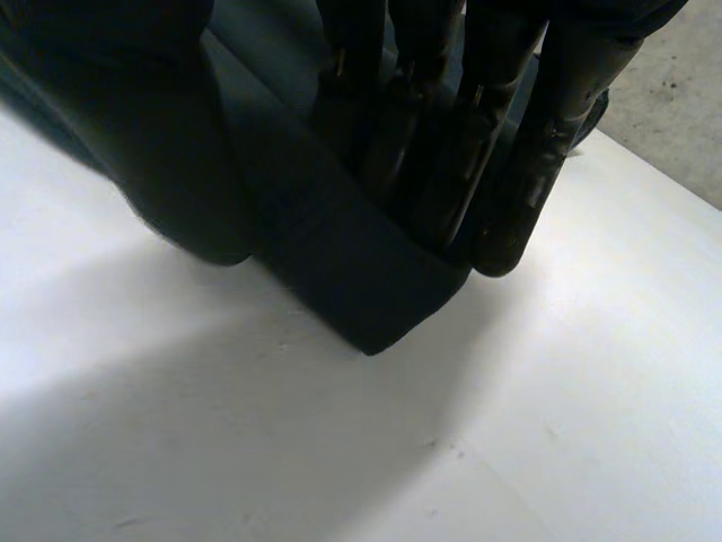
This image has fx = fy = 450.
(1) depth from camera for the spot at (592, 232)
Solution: Its depth is about 30.5 cm.
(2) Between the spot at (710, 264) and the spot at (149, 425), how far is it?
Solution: ~40.1 cm
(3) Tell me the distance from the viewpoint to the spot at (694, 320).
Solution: Somewhere near 26.4 cm.
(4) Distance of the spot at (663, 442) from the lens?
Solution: Looks like 19.2 cm.
